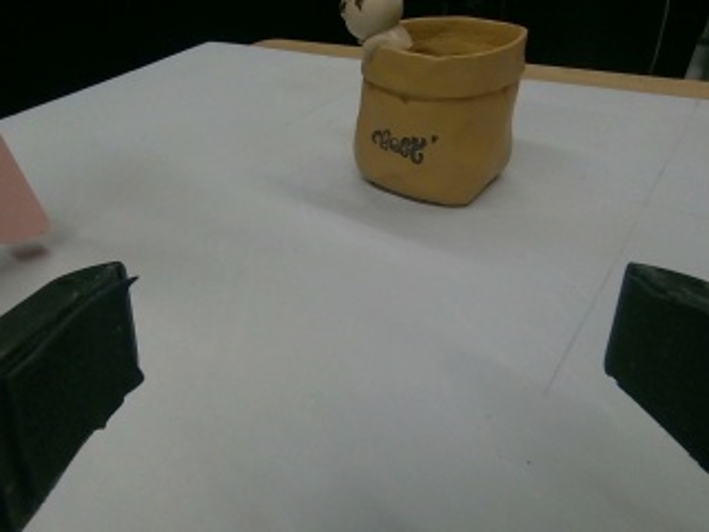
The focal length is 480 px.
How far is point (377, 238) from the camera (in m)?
0.236
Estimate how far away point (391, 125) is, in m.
0.236
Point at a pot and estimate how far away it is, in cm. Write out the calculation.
Position in the image: (437, 105)
Edges: (361, 93), (510, 117)
Span in the image = √((510 − 361)² + (117 − 93)²) = 151 px
Physical span ≈ 7.3 cm
Depth = focal length × physical span / span in the image = 480 × 7.3 / 151 = 23.2 cm
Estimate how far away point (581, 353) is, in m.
0.168
